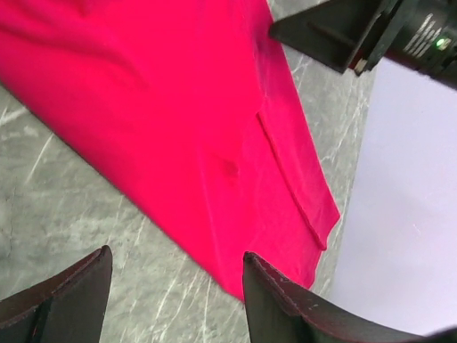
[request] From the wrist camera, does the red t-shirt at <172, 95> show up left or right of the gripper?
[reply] The answer is left.
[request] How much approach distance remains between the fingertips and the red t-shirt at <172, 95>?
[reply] Approx. 17.5 centimeters.
